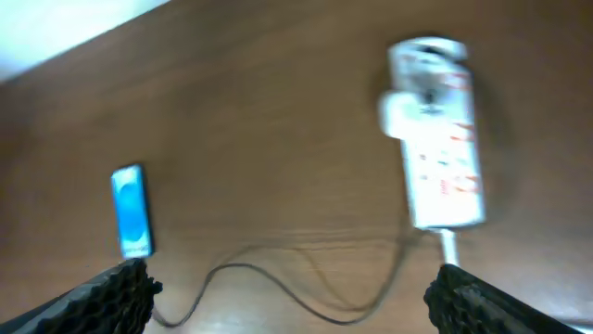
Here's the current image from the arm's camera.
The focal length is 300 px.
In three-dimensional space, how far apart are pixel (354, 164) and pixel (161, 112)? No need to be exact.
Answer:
34 centimeters
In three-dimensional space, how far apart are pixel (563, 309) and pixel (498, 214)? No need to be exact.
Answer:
11 centimeters
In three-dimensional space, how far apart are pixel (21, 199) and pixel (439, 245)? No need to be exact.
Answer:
86 centimeters
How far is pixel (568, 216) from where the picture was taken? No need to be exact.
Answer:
30 centimeters
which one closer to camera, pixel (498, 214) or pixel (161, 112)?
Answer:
Pixel (498, 214)
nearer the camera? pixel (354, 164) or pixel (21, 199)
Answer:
Pixel (354, 164)
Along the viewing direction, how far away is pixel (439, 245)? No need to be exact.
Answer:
34 centimeters
